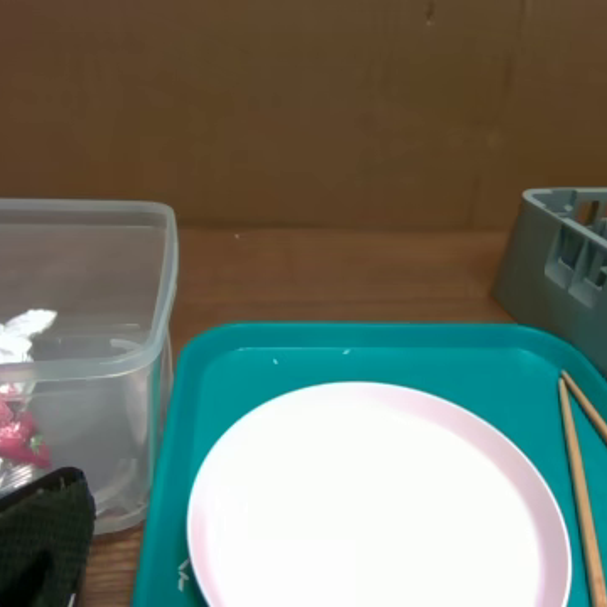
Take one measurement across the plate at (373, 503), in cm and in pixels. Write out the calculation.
Physical size ≈ 18.7 cm
Edges: (191, 494), (552, 494)
Apparent size = 552 - 191 = 361 px
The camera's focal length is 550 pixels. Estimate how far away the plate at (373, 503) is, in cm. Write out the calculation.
Depth = focal length × physical size / apparent size = 550 × 18.7 / 361 = 28.5 cm
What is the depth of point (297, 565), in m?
0.256
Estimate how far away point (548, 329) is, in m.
0.461
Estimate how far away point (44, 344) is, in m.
0.375
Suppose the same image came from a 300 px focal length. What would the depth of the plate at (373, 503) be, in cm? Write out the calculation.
Depth = focal length × physical size / apparent size = 300 × 18.7 / 361 = 15.5 cm
